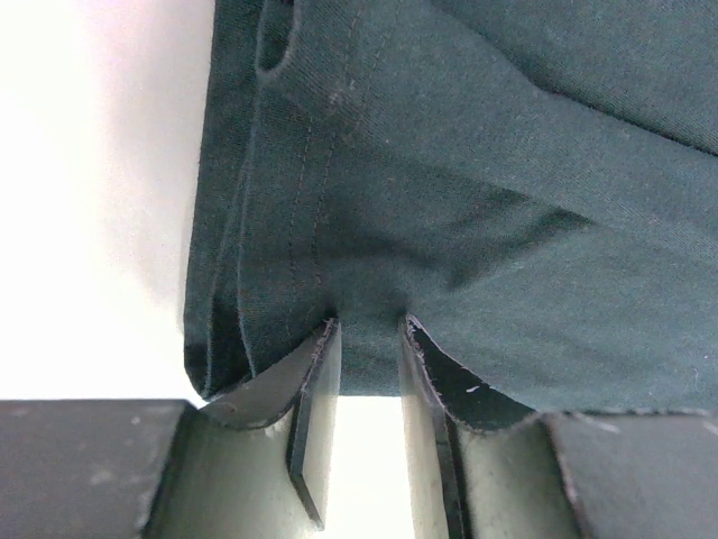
the black t-shirt at (448, 168) depth value - 11.9 cm
point (301, 496) depth (from camera) - 7.7 cm
camera-nearest of point (684, 234) and point (653, 518) - point (653, 518)
distance between point (235, 153) and the black t-shirt at (448, 168) - 5.7 cm
measured distance point (406, 53) to point (653, 518) - 9.8 cm
